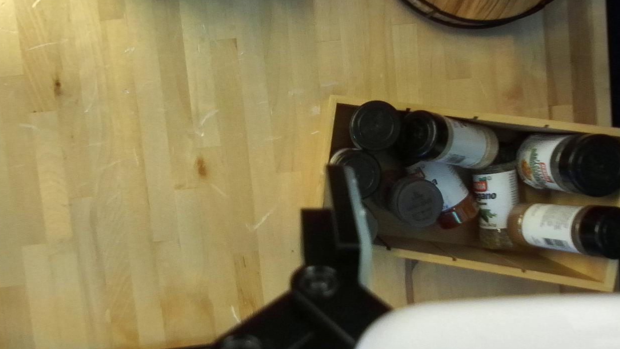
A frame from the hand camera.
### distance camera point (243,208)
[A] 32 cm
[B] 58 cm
[B]

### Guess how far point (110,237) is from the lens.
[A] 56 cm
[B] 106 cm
[A]

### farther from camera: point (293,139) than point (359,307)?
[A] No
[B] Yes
[B]

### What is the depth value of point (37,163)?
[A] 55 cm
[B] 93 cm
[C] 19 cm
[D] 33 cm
[A]

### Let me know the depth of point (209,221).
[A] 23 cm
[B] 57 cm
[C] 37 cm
[B]

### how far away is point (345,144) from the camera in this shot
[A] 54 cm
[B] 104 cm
[A]

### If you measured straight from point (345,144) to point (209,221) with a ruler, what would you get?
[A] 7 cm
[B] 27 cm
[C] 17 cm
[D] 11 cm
[C]

